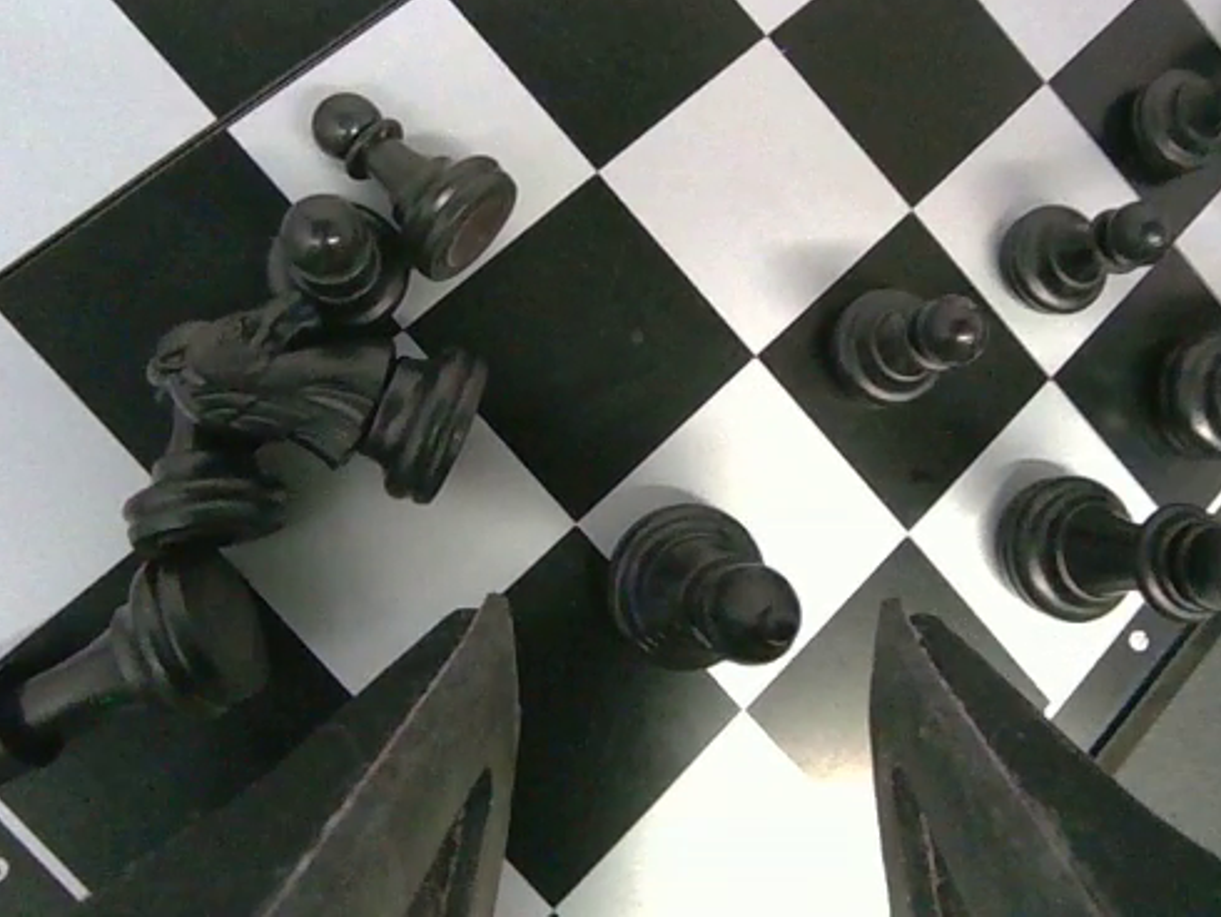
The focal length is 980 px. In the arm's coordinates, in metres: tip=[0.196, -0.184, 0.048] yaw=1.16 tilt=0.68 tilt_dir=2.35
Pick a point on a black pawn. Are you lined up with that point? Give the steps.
Black pawn: pixel (696, 599)
Where the gripper would land, going straight down: (666, 645)
Gap right in the image ≈ 0.002 m
Gap up in the image ≈ 0.006 m
Image right, in the arm's axes = (cos(yaw), sin(yaw)) = (cos(1.16), sin(1.16)) = (0.399, 0.917)
Image up, in the arm's axes = (-sin(yaw), cos(yaw)) = (-0.917, 0.399)
Move = gap right * image right + gap up * image up = 0.002 * (0.399, 0.917) + 0.006 * (-0.917, 0.399) = (-0.005, 0.004) m
Target = tip + move = (0.196, -0.184) + (-0.005, 0.004) = (0.191, -0.180) m
Distance to move = sqrt((-0.005)^2 + 0.004^2) = 0.006 m
Lined up (within 0.02 m)? 0.006 < 0.02, so yes
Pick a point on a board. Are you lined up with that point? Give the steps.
Board: pixel (791, 6)
Where the gripper would land, going straight down: (666, 645)
Gap right in the image ≈ 0.020 m
Gap up in the image ≈ 0.084 m
Image right, in the arm's axes = (cos(yaw), sin(yaw)) = (cos(1.16), sin(1.16)) = (0.399, 0.917)
Image up, in the arm's axes = (-sin(yaw), cos(yaw)) = (-0.917, 0.399)
Move = gap right * image right + gap up * image up = 0.020 * (0.399, 0.917) + 0.084 * (-0.917, 0.399) = (-0.069, 0.052) m
Target = tip + move = (0.196, -0.184) + (-0.069, 0.052) = (0.127, -0.132) m
Distance to move = sqrt((-0.069)^2 + 0.052^2) = 0.086 m
Lined up (within 0.02 m)? 0.086 >= 0.02, so no
